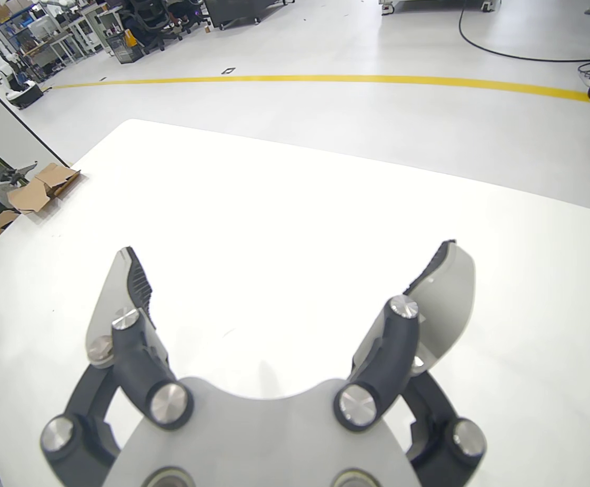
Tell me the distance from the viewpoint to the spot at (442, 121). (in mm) Relative to the camera, the spot at (442, 121) sits at a depth of 1266 mm.
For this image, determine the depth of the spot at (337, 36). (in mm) The spot at (337, 36) sits 2195 mm from the camera.
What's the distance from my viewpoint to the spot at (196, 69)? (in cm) Seen from the camera, the spot at (196, 69) lies at a depth of 243.8 cm.
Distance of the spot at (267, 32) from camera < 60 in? no
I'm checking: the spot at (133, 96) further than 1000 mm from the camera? yes
